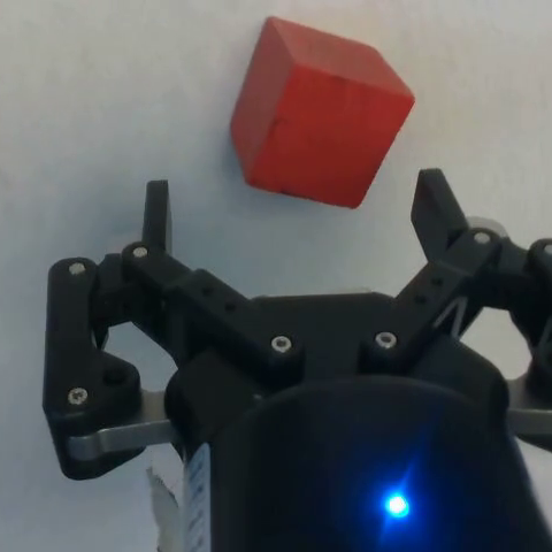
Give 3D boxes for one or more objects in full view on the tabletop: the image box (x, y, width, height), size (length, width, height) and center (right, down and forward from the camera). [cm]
1. red cube: [231, 17, 183, 191], [4.8, 4.7, 5.2], [1.3, -6.5, 27.4] cm

